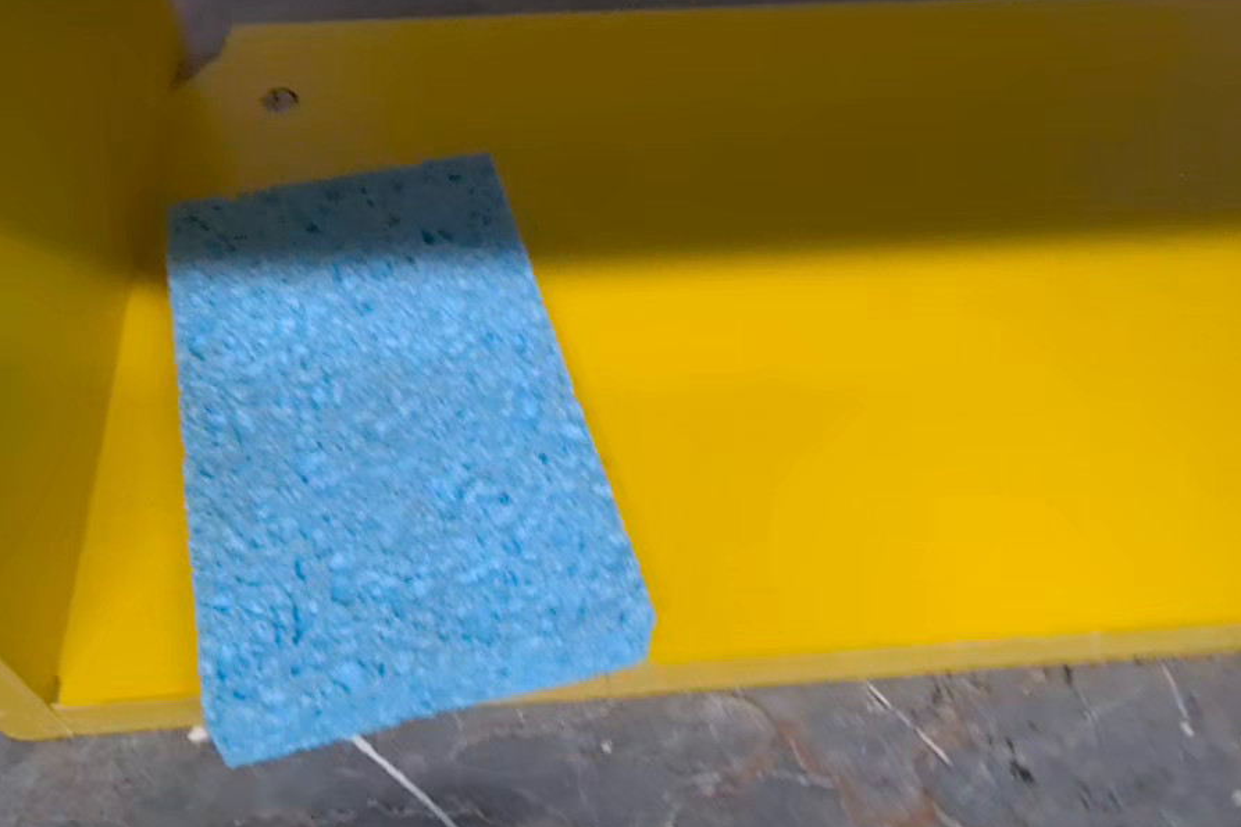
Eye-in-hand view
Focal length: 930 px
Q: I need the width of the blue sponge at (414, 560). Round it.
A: Probably around 7cm.
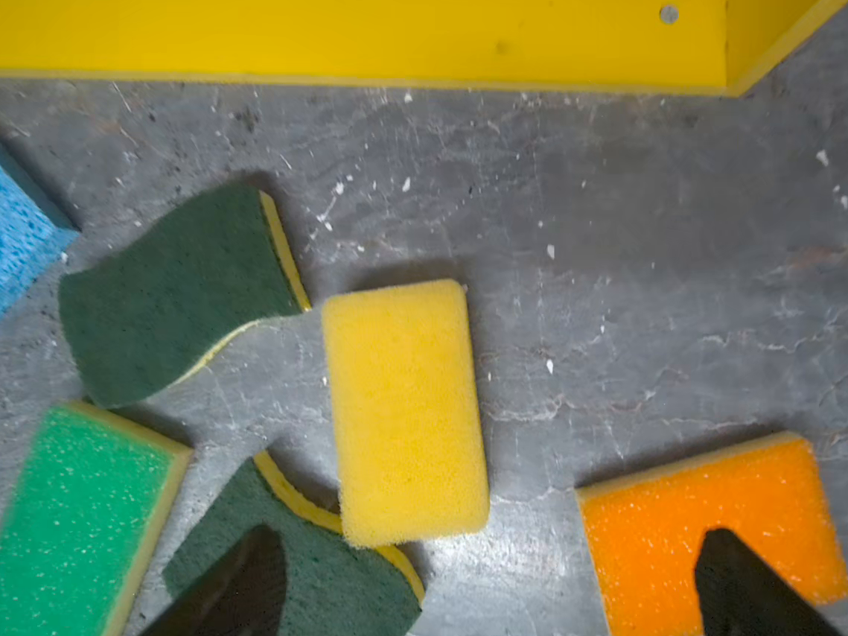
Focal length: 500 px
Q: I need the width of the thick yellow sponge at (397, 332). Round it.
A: Probably around 7cm.
